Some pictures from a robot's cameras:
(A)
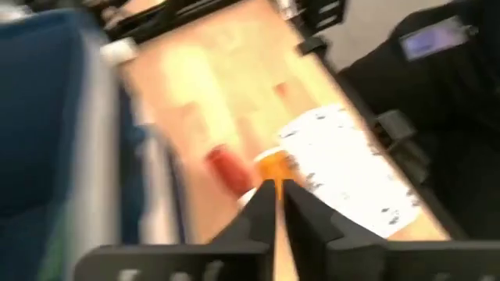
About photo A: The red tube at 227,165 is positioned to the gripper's left.
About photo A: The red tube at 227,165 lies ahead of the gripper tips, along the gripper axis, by 23.0 cm.
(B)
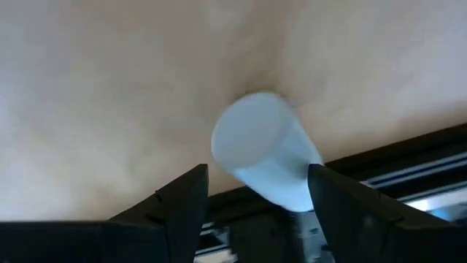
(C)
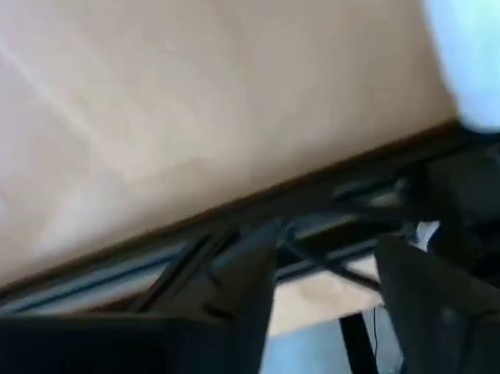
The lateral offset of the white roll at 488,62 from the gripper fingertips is 7.4 cm to the right.
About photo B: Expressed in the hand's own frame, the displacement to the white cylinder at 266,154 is 0.2 cm to the right, 1.4 cm up and 1.0 cm back.
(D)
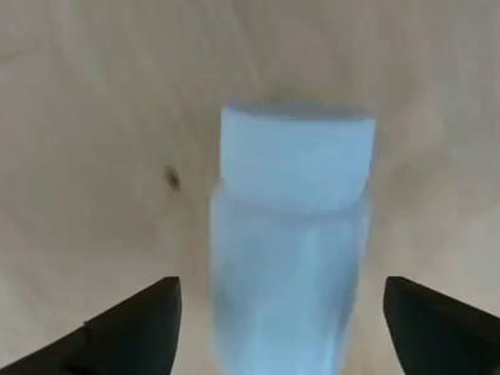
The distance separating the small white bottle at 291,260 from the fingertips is 1.5 cm.
